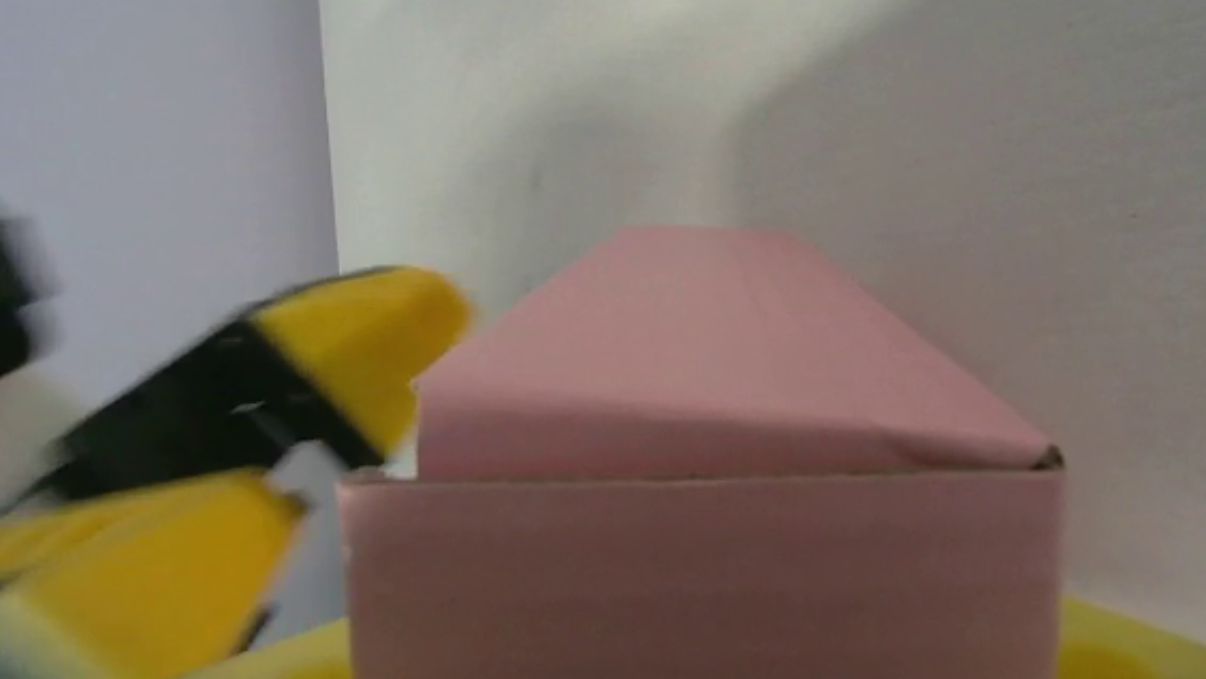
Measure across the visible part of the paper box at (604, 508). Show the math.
Physical size ~ 4.5 cm
Edge pixels: (342, 508), (1059, 508)
Size in the image = 1059 - 342 = 717 px
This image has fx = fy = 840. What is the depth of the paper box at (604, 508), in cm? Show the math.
Depth = focal length * physical size / size in the image = 840 * 4.5 / 717 = 5.3 cm
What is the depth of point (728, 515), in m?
0.052
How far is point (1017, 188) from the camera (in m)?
0.158
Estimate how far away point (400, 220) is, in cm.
49.6
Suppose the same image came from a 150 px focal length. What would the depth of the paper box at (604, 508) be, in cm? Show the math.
Depth = focal length * physical size / size in the image = 150 * 4.5 / 717 = 0.9 cm
